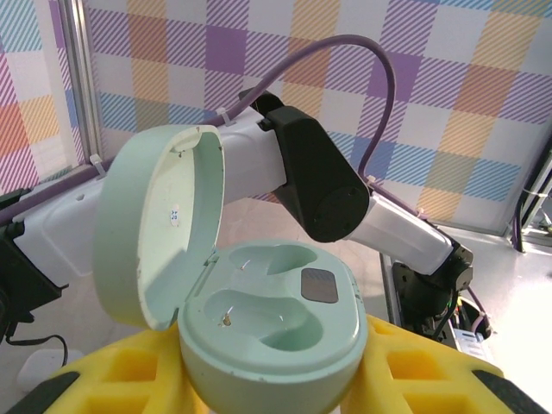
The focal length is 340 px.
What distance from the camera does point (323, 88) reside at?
2.334 ft

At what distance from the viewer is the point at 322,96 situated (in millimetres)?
719

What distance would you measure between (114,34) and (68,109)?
0.202 metres

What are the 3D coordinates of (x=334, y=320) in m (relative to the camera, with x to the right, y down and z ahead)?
(0.013, 0.023, 0.068)

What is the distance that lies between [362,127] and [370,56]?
0.464 feet

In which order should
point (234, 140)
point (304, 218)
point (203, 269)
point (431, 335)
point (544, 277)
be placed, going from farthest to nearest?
point (544, 277) → point (431, 335) → point (304, 218) → point (234, 140) → point (203, 269)

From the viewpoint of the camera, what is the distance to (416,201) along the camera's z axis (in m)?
0.786

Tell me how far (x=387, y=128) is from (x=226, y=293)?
72.4 cm

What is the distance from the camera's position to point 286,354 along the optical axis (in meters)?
0.058

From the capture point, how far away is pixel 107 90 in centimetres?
80.5

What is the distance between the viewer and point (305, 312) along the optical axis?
7.0 cm

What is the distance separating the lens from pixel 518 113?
0.659 m

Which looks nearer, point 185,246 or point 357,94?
point 185,246

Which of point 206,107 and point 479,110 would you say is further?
point 206,107

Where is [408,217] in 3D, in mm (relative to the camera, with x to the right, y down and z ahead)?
(146, 10, 360)

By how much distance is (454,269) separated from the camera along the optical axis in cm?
43.2

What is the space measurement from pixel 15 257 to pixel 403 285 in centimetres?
51.9
